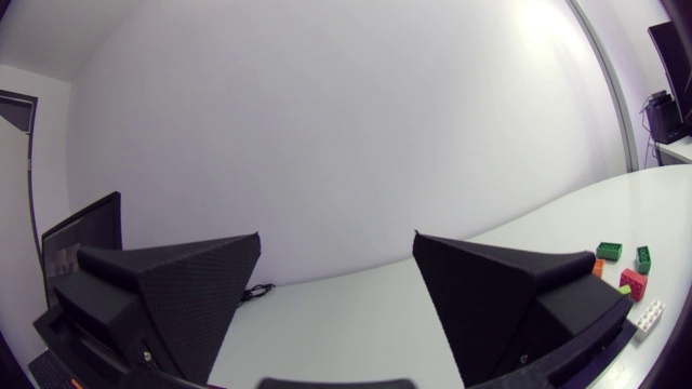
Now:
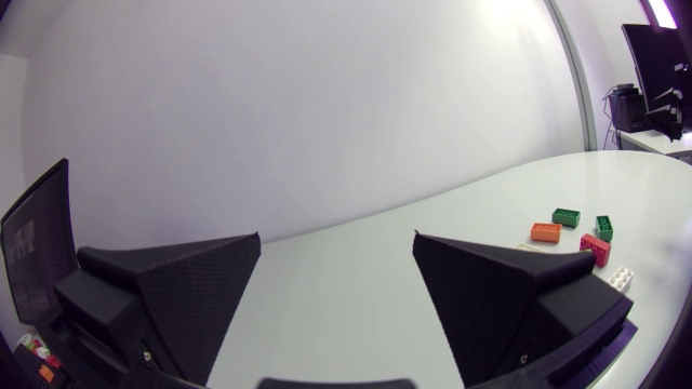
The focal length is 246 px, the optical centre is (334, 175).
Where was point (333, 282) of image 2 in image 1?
[384, 322]
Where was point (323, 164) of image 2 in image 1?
[376, 204]
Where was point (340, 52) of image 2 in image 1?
[388, 91]
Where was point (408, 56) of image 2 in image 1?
[454, 91]
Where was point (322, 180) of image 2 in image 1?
[375, 220]
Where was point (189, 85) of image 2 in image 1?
[240, 125]
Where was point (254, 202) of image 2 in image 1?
[307, 240]
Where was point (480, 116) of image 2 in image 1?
[527, 146]
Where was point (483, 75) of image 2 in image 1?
[527, 103]
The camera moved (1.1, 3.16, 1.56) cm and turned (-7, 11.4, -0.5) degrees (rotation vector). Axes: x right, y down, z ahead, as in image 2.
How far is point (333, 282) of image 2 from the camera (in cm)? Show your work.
In image 1: (384, 322)
Lens distortion: too large to triangulate
Depth ≈ 44.7 cm
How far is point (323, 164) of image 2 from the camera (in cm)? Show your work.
In image 1: (376, 204)
Lens distortion: small
Without the rotation = (376, 204) rotated by (7, -11.4, 0.5) degrees = (326, 174)
Disparity in y = 174 - 164 = 10 px
Pixels from centre = 174 - 175 = -1 px
Depth = (focal length · move down - pixels from centre · move ahead) / disparity = (246 · 3.16 - (-1) · 1.56) / 10 = (777.36 - (-1.56)) / 10 = 778.92 / 10 = 77.9 cm
